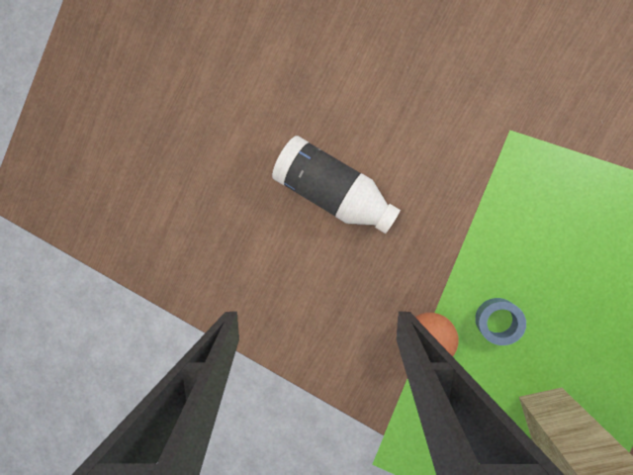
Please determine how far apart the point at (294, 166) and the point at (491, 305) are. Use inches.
~10 in
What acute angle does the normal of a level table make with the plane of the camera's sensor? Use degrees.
~80°
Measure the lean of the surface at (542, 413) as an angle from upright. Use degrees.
~0°
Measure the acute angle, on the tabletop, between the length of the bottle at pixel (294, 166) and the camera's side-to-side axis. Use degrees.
~31°
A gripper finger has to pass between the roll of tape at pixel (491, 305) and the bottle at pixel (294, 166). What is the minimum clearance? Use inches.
~5 in
